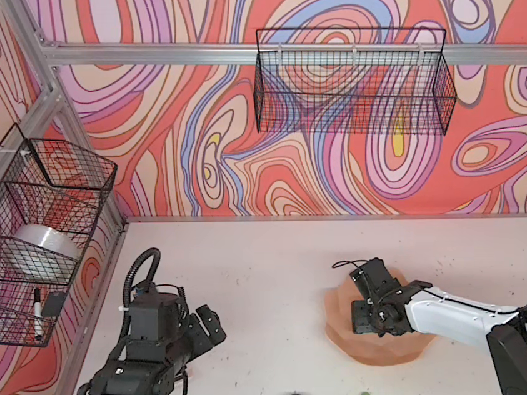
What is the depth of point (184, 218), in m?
1.274
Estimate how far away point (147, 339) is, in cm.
59.7
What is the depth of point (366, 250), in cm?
116.2
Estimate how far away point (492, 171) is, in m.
1.179
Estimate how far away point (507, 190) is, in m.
1.233
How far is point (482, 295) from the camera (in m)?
1.084
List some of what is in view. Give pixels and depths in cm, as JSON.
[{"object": "pink faceted fruit bowl", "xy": [372, 348], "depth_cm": 99.1}, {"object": "white tape roll", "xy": [52, 245], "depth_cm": 73.7}]
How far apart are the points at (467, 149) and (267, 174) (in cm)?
50.4
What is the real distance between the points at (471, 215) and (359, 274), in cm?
60.3
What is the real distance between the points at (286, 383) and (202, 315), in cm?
28.0
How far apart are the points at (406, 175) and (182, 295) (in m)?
0.708
